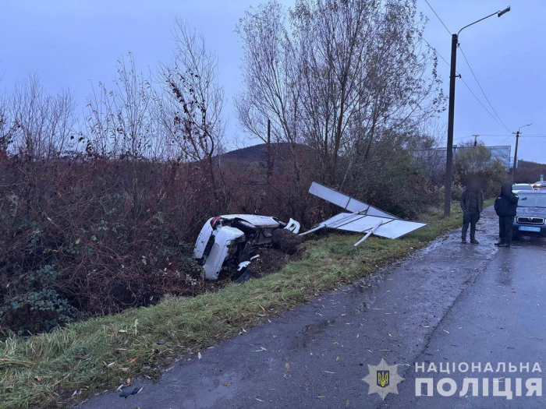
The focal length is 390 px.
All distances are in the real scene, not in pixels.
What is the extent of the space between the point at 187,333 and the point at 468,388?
2.86 m

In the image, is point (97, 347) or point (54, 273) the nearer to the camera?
point (97, 347)

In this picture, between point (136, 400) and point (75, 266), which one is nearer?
point (136, 400)

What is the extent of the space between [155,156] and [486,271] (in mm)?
7366

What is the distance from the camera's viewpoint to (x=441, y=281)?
23.2ft

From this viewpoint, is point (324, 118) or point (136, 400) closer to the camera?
point (136, 400)

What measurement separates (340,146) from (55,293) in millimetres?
10834

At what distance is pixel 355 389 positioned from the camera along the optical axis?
11.2 ft

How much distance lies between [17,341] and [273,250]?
19.6ft

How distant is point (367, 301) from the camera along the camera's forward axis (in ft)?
19.3

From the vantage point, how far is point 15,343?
4172 millimetres

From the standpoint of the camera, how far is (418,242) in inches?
434

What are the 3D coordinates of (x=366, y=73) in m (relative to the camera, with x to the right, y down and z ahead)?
(3.24, -4.51, 13.43)

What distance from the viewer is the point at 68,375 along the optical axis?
3479mm

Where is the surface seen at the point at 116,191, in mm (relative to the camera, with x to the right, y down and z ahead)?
(-3103, -263, 7738)

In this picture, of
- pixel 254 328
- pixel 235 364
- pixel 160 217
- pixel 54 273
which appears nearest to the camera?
pixel 235 364

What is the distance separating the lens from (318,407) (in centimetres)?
314

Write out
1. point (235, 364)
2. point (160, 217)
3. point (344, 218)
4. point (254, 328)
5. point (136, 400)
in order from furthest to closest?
point (344, 218)
point (160, 217)
point (254, 328)
point (235, 364)
point (136, 400)

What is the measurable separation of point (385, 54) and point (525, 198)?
6.67 m

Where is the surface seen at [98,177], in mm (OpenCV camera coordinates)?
(-3373, -528, 7547)

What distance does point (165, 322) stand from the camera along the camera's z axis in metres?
4.66

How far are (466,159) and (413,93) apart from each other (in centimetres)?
3069

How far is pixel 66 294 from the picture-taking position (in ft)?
20.5
